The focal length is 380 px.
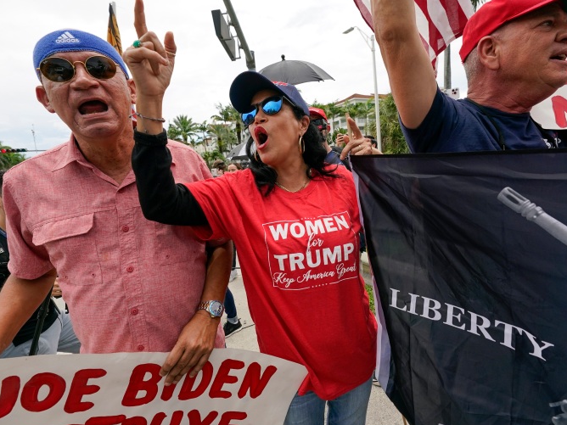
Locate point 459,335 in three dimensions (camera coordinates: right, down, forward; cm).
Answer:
(60, 42, 130)

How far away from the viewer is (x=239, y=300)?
19.1ft

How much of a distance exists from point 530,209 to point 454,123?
0.38m

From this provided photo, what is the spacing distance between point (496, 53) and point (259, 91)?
0.98 m

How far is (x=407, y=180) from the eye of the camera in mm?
1399

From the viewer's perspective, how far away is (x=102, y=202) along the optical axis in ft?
4.96

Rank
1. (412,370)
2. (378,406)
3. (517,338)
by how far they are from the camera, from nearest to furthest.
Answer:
1. (517,338)
2. (412,370)
3. (378,406)

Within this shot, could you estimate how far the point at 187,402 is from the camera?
142cm

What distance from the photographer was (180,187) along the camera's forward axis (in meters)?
1.49

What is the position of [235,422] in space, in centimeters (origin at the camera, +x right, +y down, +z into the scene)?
(-18, 78, 149)

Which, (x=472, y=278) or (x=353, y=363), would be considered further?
(x=353, y=363)

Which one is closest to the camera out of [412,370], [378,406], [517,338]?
[517,338]

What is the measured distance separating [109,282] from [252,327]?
3.37 metres

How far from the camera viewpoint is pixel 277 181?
70.0 inches

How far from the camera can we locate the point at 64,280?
1523 mm

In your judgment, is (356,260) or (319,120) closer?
(356,260)

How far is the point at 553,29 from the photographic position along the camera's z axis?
1303 millimetres

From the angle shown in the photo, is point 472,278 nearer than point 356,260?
Yes

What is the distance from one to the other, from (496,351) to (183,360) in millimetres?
1042

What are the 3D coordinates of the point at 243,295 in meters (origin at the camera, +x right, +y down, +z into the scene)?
(-0.61, 1.27, 6.01)

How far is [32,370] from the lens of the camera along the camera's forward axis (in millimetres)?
1240

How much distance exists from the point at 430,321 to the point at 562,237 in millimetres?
520

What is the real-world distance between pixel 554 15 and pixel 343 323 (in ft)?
4.61
